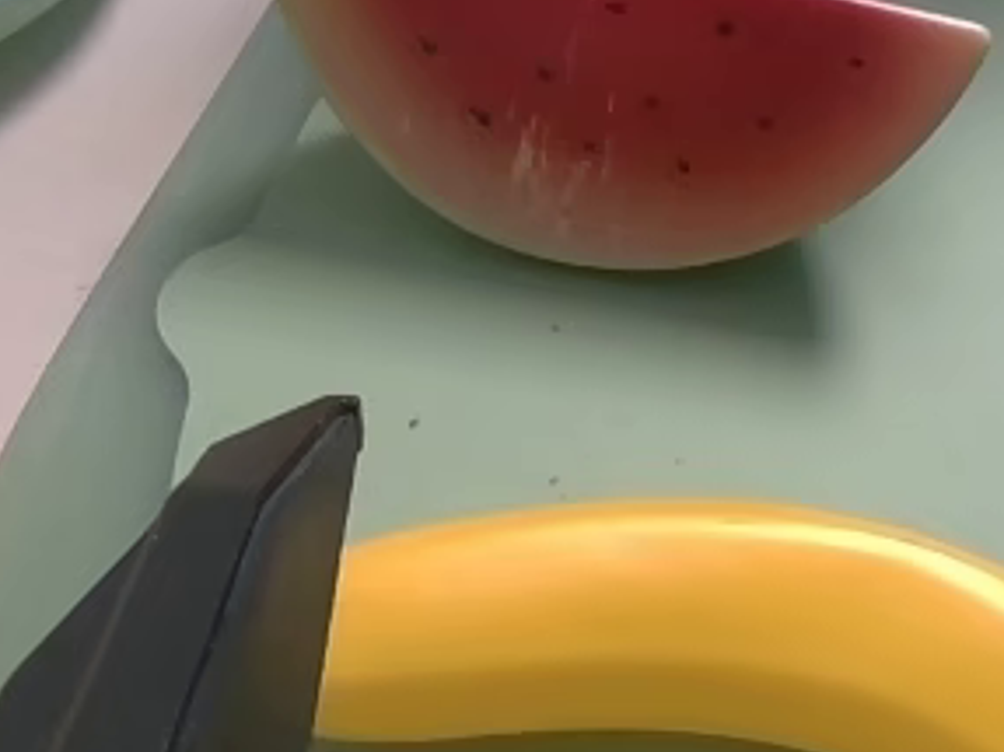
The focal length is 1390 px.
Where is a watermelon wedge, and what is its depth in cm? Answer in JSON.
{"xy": [606, 103], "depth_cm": 24.7}
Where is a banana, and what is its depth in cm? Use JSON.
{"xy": [848, 638], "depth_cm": 19.5}
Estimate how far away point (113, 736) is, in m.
0.081
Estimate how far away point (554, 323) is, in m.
0.267
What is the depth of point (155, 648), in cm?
8.8
